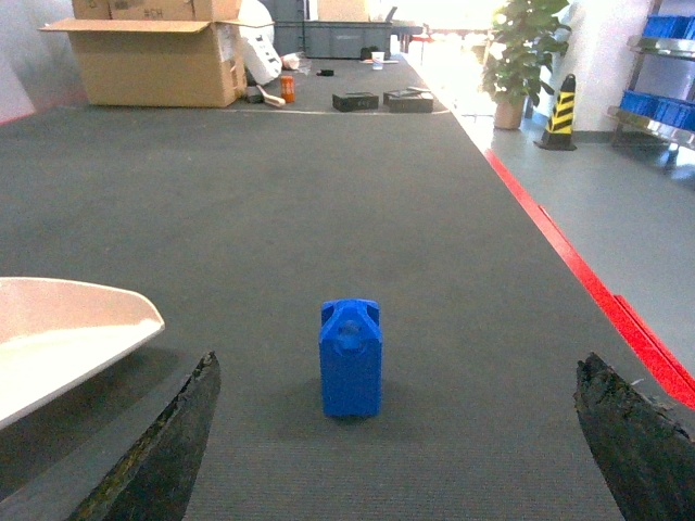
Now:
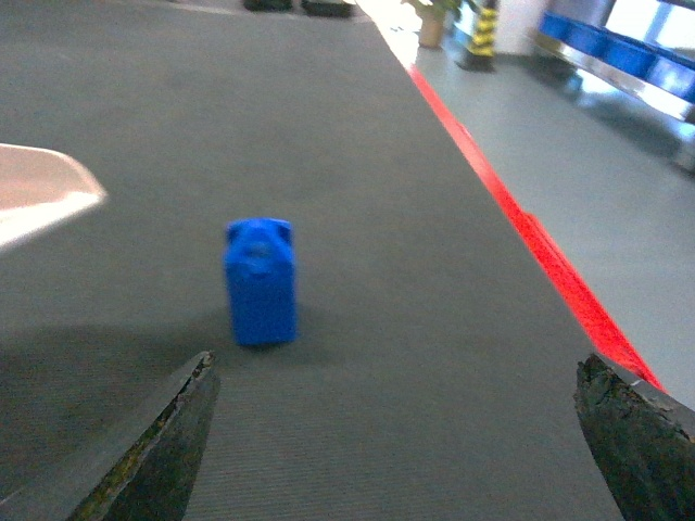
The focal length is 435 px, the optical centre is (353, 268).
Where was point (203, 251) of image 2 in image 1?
[297, 326]
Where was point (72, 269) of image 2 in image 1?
[187, 339]
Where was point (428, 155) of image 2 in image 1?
[507, 237]
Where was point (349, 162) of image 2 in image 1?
[430, 244]
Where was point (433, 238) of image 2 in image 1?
[515, 318]
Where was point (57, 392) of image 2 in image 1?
hidden
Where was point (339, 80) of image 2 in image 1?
[420, 169]
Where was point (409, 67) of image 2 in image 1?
[486, 152]
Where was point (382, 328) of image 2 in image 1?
[464, 407]
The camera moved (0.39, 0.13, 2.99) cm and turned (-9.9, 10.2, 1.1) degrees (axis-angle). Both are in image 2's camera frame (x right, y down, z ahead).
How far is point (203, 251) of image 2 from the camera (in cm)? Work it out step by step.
Same point in image 1: (297, 326)
Lens distortion: small
Corrected for the turn = (297, 326) rotated by (9.9, -10.2, -1.1) degrees = (217, 253)
Disparity in x = 217 - 203 = 14 px
Pixels from centre = 217 - 353 = -136 px
Depth = (focal length * move right - pixels from centre * move ahead) / disparity = (435 * 0.39 - (-136) * 2.99) / 14 = (169.65 - (-406.64)) / 14 = 576.29 / 14 = 41.2 cm
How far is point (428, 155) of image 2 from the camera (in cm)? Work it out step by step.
Same point in image 1: (507, 237)
Lens distortion: small
Corrected for the turn = (507, 237) rotated by (9.9, -10.2, -1.1) degrees = (426, 161)
Disparity in y = 161 - 155 = 6 px, too small to triangulate
Depth by eye ≈ 62.0 cm
